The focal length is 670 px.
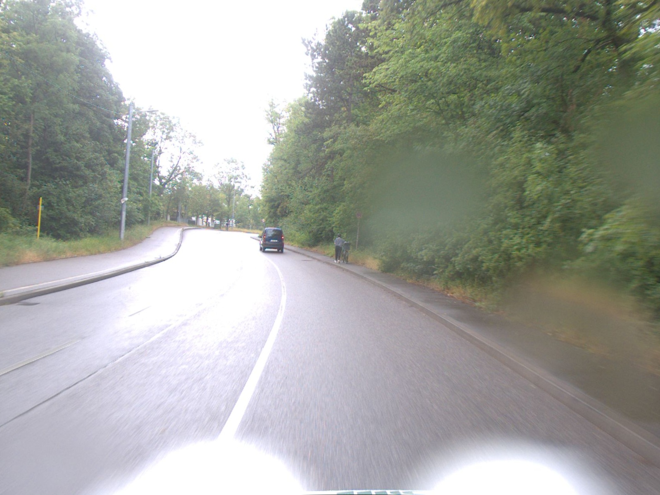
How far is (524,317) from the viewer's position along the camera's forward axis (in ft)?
40.1

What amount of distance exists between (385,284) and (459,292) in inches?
158

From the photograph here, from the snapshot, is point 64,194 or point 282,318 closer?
point 282,318

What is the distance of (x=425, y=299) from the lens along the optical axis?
16.1 metres

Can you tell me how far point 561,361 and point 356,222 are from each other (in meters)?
33.3

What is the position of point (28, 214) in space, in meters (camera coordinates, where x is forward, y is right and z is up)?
(37.46, -16.63, 1.73)

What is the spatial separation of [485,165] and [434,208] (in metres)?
4.62

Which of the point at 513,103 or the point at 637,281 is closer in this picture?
the point at 637,281

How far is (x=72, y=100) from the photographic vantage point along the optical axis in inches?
1695

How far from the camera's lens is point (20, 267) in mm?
21821

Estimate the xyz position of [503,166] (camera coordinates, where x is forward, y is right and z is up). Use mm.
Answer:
(15445, 4077, 1804)

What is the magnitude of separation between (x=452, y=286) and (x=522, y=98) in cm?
534

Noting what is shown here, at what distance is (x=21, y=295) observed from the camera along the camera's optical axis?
1524 cm

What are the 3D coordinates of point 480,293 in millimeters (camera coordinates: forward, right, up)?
(16728, 3802, -1107)

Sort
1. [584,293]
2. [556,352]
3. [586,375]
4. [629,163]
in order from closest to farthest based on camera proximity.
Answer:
[586,375]
[556,352]
[584,293]
[629,163]

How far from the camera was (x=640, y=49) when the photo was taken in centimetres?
658

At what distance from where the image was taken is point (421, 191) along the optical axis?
76.1 feet

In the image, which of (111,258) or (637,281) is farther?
(111,258)

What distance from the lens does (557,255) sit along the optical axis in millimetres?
12404

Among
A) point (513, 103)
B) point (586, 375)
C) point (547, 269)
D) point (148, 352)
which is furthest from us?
point (513, 103)

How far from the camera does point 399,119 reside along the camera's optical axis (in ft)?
81.5

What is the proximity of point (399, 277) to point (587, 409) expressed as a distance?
58.1ft

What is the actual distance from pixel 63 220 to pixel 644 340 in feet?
117
